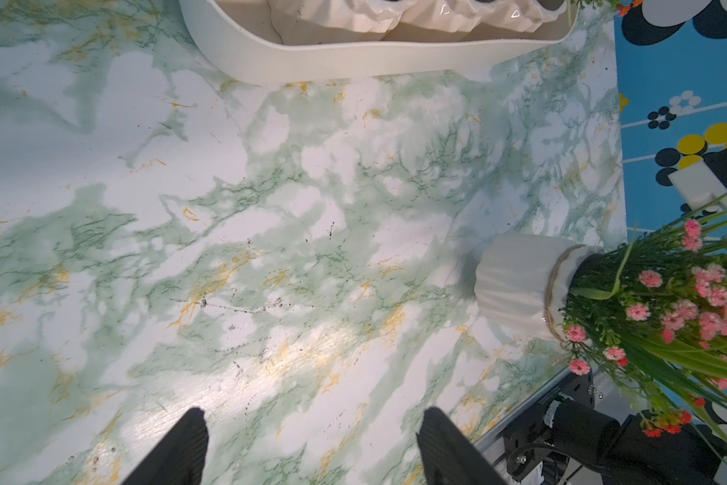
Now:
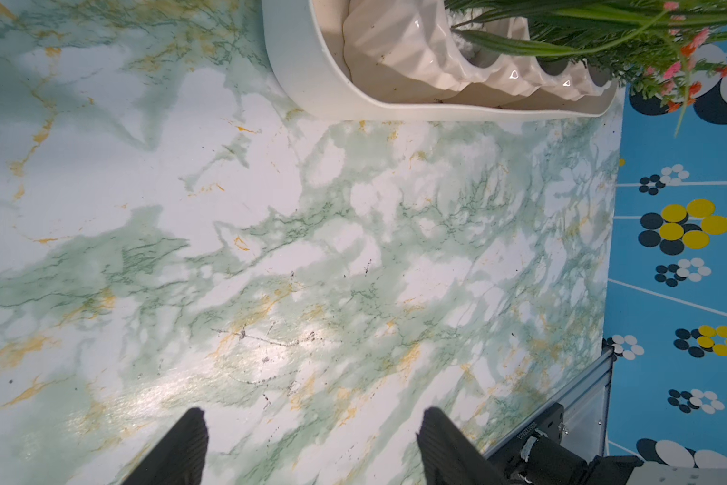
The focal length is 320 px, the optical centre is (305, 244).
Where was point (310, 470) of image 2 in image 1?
[296, 439]
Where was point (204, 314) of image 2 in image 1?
[161, 284]
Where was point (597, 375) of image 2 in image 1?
hidden
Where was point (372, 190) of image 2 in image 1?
[324, 152]
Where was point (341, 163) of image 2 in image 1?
[286, 128]
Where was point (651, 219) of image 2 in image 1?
[667, 155]
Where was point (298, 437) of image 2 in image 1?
[278, 404]
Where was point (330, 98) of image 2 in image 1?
[242, 55]
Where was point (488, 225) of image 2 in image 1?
[465, 178]
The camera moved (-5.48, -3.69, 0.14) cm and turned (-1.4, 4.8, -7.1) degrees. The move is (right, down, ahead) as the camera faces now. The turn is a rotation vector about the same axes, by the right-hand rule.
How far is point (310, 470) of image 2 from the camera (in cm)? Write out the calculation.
Same point in image 1: (296, 439)
Lens distortion: small, but non-square pixels can throw off triangulation
Depth ~ 28.1 cm
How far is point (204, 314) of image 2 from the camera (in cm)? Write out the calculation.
Same point in image 1: (161, 284)
Lens distortion: small
With the camera's turn undone = (161, 284) rotated by (1.4, -4.8, 7.1) degrees = (124, 257)
Parallax in x = 124 - 204 = -80 px
Pixels from centre = 124 - 305 = -181 px
Depth = (focal length * move right - pixels from centre * move ahead) / parallax = (320 * (-5.48) - (-181) * 0.14) / (-80) = (-1753.6 - (-25.34)) / (-80) = -1728.26 / (-80) = 21.6 cm
